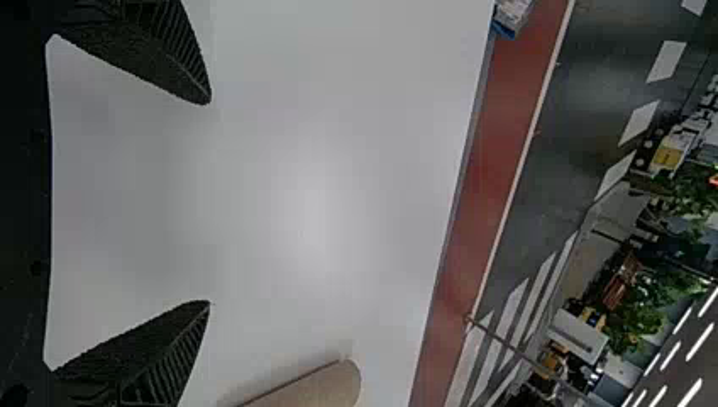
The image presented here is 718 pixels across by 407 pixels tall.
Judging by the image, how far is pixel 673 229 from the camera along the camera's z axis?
810.0 centimetres

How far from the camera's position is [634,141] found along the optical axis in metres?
6.357

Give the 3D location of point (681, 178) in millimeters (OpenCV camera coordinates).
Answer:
(6667, -479, 7504)

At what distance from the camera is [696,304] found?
8.812m

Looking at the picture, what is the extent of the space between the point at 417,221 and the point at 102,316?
1.058 feet

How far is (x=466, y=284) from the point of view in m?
3.145

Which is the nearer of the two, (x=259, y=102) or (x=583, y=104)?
(x=259, y=102)

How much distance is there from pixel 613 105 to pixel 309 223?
17.041ft

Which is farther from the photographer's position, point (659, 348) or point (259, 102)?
point (659, 348)

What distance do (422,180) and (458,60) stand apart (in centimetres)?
13.1

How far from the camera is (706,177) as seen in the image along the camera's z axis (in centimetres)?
735.9

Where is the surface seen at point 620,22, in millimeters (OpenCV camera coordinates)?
(2378, -1629, 3300)

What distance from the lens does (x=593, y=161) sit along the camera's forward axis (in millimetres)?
4691

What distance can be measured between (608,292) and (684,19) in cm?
607.1

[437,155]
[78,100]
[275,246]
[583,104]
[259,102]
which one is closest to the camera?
[78,100]

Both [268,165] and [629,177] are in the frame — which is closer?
[268,165]

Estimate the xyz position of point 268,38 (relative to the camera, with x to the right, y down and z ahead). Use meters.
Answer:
(-0.056, -0.101, 0.226)

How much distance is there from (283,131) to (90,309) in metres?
0.162

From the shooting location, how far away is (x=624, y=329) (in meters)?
8.709

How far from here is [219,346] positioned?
0.300 meters

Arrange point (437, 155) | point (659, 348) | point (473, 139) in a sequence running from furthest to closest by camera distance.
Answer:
1. point (659, 348)
2. point (473, 139)
3. point (437, 155)

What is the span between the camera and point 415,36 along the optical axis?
1.033 ft

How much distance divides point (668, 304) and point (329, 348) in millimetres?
11828
